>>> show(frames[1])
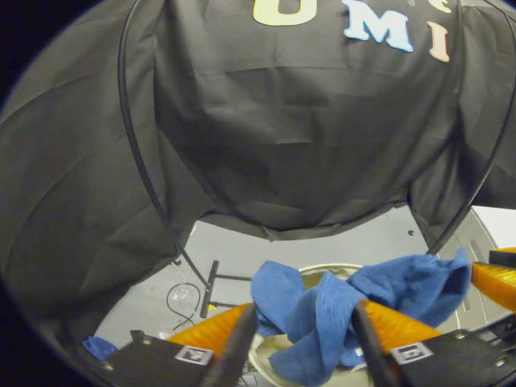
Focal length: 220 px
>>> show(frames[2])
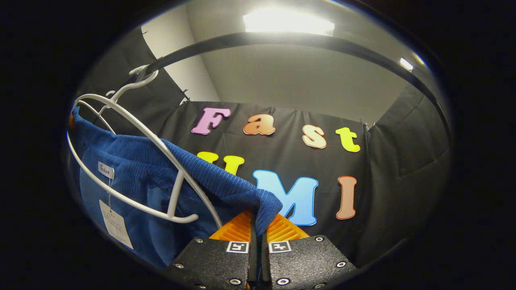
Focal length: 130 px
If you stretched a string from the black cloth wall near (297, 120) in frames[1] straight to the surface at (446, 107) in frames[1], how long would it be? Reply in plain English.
The 3D distance between the black cloth wall near (297, 120) in frames[1] and the surface at (446, 107) in frames[1] comes to 34 in.
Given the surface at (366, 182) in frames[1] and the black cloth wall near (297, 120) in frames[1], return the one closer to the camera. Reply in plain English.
Between the black cloth wall near (297, 120) in frames[1] and the surface at (366, 182) in frames[1], the nearer to the camera turns out to be the black cloth wall near (297, 120) in frames[1].
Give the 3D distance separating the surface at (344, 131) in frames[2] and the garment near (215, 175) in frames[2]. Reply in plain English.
The distance separating the surface at (344, 131) in frames[2] and the garment near (215, 175) in frames[2] is roughly 42 in.
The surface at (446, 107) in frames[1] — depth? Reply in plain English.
The camera sees the surface at (446, 107) in frames[1] at a depth of 29 in.
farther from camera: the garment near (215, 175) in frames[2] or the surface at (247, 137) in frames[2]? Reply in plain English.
Between the garment near (215, 175) in frames[2] and the surface at (247, 137) in frames[2], the greater distance from the camera belongs to the surface at (247, 137) in frames[2].
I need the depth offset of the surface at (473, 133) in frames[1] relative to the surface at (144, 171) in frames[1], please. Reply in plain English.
The offset in depth of the surface at (473, 133) in frames[1] relative to the surface at (144, 171) in frames[1] is 7 in.
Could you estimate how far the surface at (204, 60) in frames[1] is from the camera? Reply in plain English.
From the lens, the surface at (204, 60) in frames[1] is about 29 in away.
